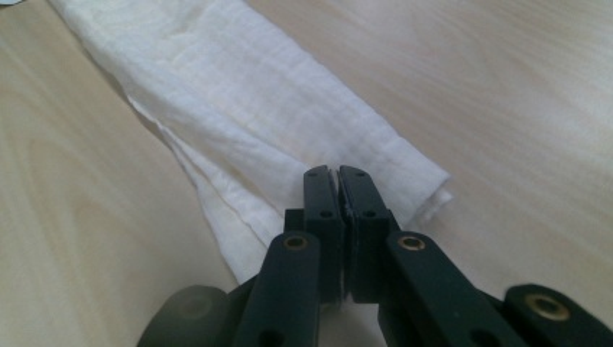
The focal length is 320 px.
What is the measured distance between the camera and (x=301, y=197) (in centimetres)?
10.0

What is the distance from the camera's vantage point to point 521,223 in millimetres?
116

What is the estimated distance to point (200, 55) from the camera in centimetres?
15.6

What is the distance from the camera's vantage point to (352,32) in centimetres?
16.4

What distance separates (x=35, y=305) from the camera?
0.106m

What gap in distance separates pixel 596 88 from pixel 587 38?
35 millimetres

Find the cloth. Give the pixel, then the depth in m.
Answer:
(239, 109), 0.133 m

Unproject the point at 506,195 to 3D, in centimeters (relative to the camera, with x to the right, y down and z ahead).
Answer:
(7.8, 0.9, 12.1)

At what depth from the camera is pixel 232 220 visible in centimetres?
9.8

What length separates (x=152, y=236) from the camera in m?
0.116

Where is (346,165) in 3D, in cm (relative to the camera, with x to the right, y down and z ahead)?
(1.3, -0.2, 10.1)

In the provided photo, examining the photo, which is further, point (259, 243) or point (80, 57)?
point (80, 57)

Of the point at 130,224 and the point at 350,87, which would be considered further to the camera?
the point at 350,87

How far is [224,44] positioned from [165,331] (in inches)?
5.58

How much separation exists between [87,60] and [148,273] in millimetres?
120

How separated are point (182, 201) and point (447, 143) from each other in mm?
111

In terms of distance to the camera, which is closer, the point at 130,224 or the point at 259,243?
the point at 259,243

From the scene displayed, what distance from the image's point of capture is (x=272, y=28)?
157mm
